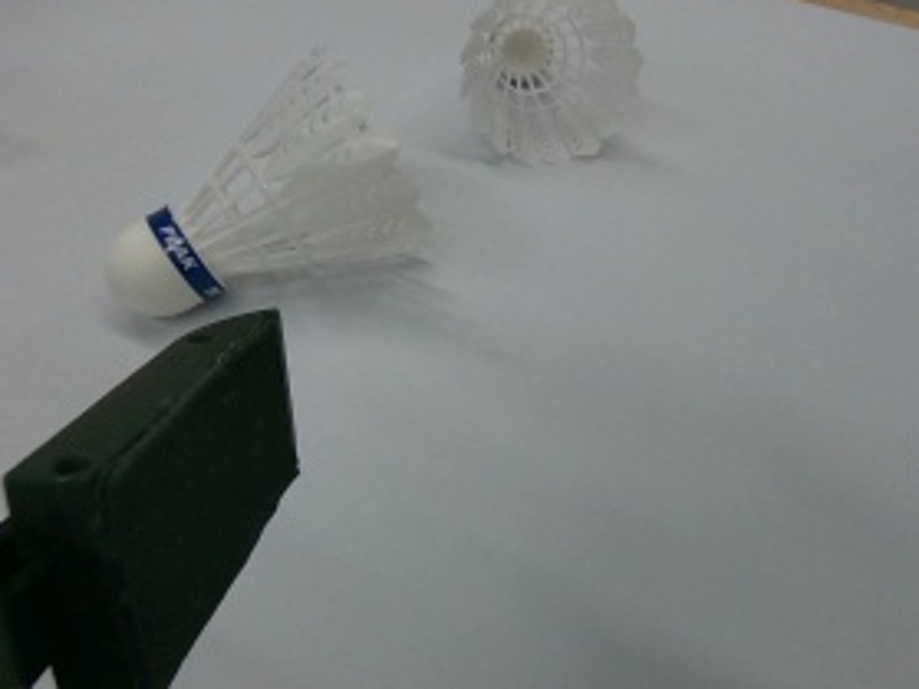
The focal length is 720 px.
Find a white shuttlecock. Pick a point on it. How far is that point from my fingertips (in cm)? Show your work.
Where the fingertips would meet: pixel (602, 334), depth: about 11.2 cm
White shuttlecock: pixel (548, 57), depth: about 25.2 cm
Forward = object depth - fingertip depth = 25.2 - 11.2 = 14.0 cm
Right of the fingertips: about -0.8 cm
Down from the fingertips: about -8.9 cm
Straight-line distance = sqrt(forward^2 + right^2 + down^2) = sqrt(14.0^2 + (-0.8)^2 + (-8.9)^2) = 16.6 cm
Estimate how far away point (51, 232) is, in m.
0.21
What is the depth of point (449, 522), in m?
0.15
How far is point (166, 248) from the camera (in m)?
0.17
